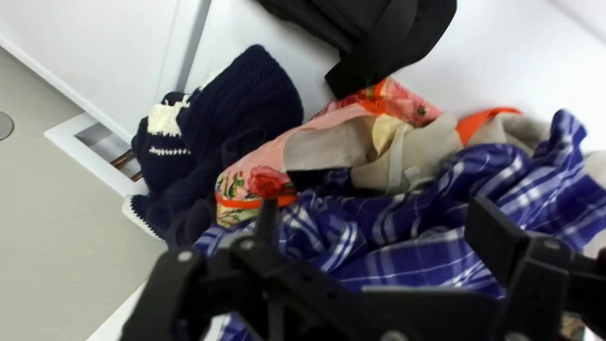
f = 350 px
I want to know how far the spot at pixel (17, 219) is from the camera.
26.4 inches
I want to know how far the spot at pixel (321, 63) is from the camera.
19.6 inches
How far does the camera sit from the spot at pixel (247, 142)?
17.6 inches
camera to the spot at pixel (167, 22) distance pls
22.1 inches
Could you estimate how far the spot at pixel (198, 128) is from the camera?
18.6 inches
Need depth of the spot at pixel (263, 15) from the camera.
19.7 inches
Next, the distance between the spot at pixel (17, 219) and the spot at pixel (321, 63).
25.7 inches
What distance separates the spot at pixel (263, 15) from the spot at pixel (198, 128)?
7.4 inches
